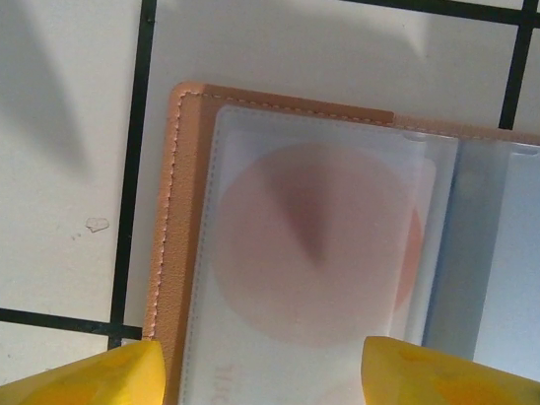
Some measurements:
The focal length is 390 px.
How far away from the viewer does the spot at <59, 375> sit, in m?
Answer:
0.070 meters
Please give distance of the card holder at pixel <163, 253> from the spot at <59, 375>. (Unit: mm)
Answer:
41 millimeters
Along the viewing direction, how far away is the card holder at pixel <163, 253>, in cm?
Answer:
10.6 centimeters
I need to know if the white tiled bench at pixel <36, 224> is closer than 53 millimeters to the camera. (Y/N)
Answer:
N
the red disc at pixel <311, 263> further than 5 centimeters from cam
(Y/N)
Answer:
Y
